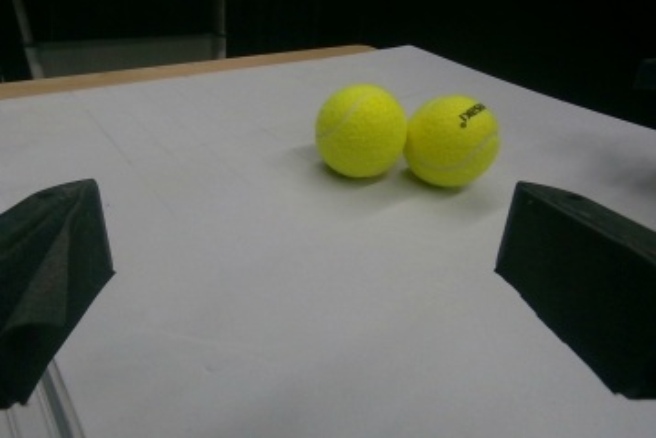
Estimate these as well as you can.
The width of the tennis ball seen at (x=361, y=114) is 6 cm.
The camera sees the tennis ball seen at (x=361, y=114) at a depth of 26 cm.
